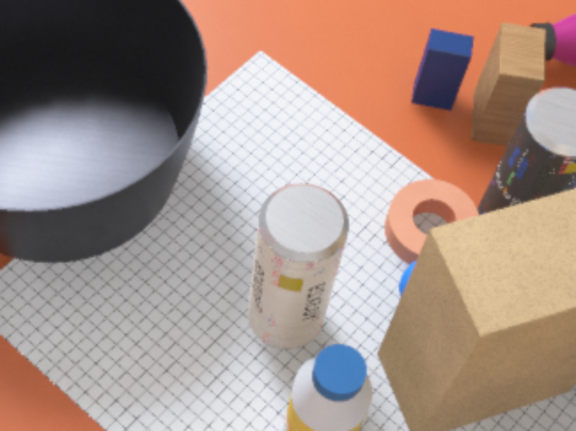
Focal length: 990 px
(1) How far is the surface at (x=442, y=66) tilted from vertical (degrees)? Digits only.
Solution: 0
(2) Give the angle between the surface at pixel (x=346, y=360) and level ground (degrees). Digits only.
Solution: 0
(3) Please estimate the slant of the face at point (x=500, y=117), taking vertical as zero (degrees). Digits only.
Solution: 0
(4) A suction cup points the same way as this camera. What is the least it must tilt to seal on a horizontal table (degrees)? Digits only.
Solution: 31
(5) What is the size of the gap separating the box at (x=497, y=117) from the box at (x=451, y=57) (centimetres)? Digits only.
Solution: 1.6
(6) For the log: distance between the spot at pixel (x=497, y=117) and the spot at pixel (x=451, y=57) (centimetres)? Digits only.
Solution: 5.8
